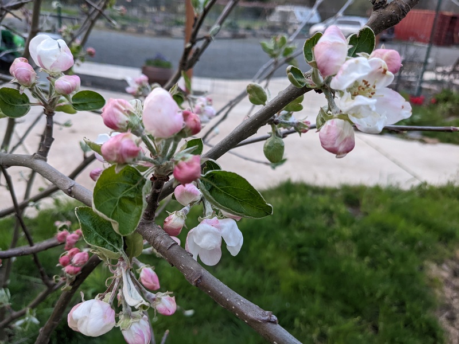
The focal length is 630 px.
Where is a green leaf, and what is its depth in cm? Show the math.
Location: (233, 194)
Opposite edges: (201, 178), (271, 213)
Apparent span = √((271 - 201)² + (213 - 178)²) = 78 px
Physical span ≈ 4.6 cm
Distance from the camera = focal length · physical span / apparent span = 630 · 4.6 / 78 = 37.2 cm
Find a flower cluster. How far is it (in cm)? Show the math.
Location: (356, 91)
Opposite edges: (337, 27), (353, 147)
Apparent span = √((353 - 337)² + (147 - 27)²) = 121 px
Physical span ≈ 7.0 cm
Distance from the camera = focal length · physical span / apparent span = 630 · 7.0 / 121 = 36.4 cm
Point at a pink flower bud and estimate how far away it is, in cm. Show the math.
Location: (330, 51)
Opposite edges: (326, 75), (335, 26)
Apparent span = √((335 - 326)² + (75 - 26)²) = 50 px
Physical span ≈ 2.9 cm
Distance from the camera = focal length · physical span / apparent span = 630 · 2.9 / 50 = 36.5 cm
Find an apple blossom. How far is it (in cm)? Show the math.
Location: (369, 94)
Opposite edges: (344, 62), (392, 124)
Apparent span = √((392 - 344)² + (124 - 62)²) = 78 px
Physical span ≈ 4.5 cm
Distance from the camera = focal length · physical span / apparent span = 630 · 4.5 / 78 = 36.3 cm
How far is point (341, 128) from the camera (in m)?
0.36
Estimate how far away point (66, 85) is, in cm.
45.8
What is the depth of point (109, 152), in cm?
33.2
